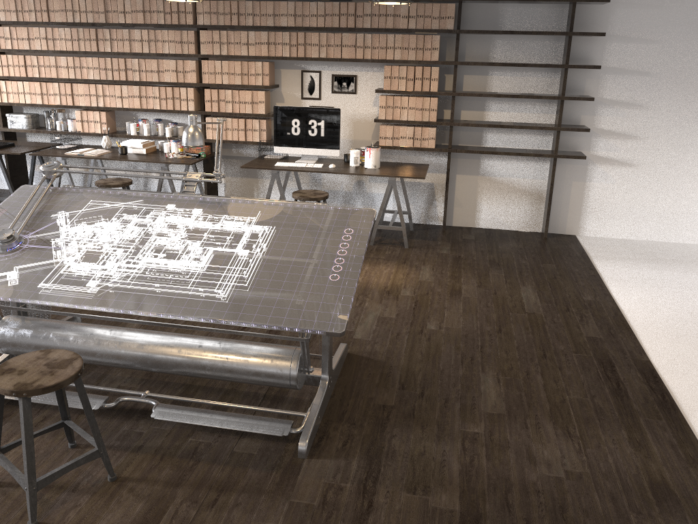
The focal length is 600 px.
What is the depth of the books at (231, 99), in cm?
604.2
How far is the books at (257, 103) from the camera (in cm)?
599.9
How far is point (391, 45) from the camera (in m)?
5.585
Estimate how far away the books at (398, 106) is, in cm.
576.9
